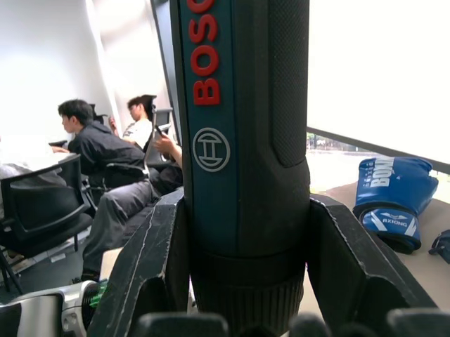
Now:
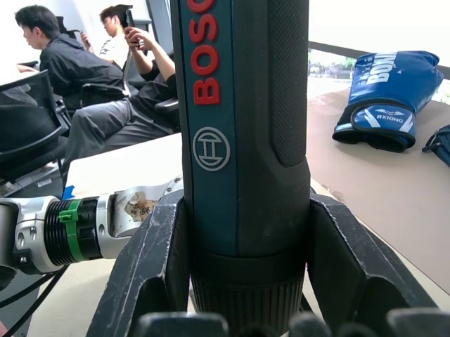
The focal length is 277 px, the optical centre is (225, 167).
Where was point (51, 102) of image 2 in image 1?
[78, 183]
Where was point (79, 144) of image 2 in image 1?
[104, 225]
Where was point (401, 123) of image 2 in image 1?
[405, 227]
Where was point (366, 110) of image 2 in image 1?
[372, 213]
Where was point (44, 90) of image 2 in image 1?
[73, 172]
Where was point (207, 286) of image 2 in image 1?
on the gripper
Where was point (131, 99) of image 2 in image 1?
[152, 180]
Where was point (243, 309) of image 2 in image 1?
on the gripper
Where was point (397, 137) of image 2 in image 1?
[404, 240]
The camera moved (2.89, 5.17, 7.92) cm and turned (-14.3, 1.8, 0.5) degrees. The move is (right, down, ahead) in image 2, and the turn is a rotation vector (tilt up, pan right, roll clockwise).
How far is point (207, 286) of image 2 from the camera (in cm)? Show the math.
Same point in image 1: it moves with the camera, so can't triangulate
Depth by eye ≈ 8.3 cm
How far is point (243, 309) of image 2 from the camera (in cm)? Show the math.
Same point in image 1: it moves with the camera, so can't triangulate
Depth by eye ≈ 8.1 cm
